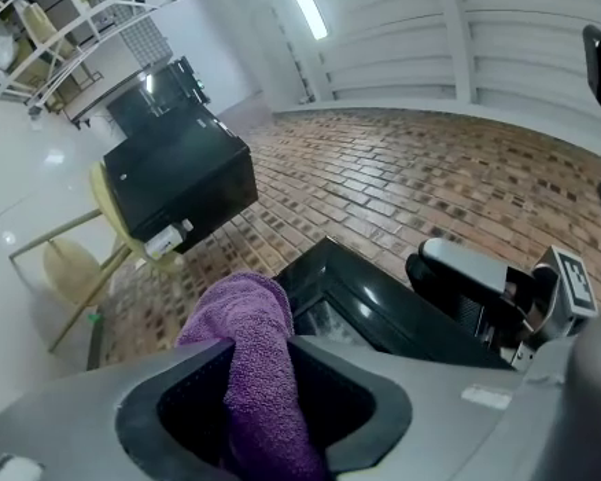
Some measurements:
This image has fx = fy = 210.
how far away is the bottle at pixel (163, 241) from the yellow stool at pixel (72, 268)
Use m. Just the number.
0.592
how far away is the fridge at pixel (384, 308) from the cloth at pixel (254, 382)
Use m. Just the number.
0.090
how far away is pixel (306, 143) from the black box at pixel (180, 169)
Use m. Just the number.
1.077
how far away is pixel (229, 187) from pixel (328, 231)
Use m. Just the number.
0.405
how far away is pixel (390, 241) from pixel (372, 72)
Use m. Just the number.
1.950
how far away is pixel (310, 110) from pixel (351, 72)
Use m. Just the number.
0.611
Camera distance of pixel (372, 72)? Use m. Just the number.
1.671
